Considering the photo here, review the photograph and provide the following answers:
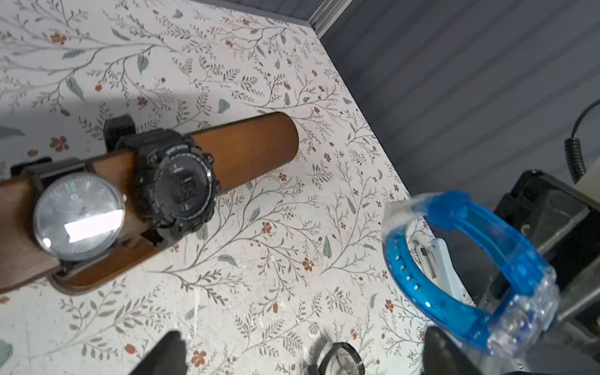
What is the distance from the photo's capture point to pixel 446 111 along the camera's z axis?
0.707 m

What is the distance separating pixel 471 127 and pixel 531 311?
0.630 meters

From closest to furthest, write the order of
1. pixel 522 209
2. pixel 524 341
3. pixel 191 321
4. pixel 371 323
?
pixel 524 341 → pixel 522 209 → pixel 191 321 → pixel 371 323

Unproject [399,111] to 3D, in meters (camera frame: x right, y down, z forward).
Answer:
(0.237, -0.171, 0.773)

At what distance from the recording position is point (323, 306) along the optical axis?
17.44 inches

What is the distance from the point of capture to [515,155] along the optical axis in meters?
0.643

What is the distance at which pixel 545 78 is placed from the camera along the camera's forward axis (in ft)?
1.932

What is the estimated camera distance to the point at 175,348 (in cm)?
9.1

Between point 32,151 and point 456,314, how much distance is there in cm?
36.1

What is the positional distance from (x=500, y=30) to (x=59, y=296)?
2.522 feet

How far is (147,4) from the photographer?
18.47 inches

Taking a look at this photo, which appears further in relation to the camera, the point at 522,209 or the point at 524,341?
the point at 522,209

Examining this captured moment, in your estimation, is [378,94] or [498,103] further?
[378,94]

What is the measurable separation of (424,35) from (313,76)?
0.855 ft

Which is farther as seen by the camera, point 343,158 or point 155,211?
point 343,158

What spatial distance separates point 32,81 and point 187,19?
0.856 ft

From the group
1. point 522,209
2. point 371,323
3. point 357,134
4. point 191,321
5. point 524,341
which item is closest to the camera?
point 524,341

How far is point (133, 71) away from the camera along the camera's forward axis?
40.5 cm

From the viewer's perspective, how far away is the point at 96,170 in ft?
0.562

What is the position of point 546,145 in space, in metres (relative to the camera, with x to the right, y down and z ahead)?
(0.458, -0.075, 0.609)

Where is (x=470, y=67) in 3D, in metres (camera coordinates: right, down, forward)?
(0.350, -0.232, 0.659)

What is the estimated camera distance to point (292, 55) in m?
0.674

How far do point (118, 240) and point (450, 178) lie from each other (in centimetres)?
70.0
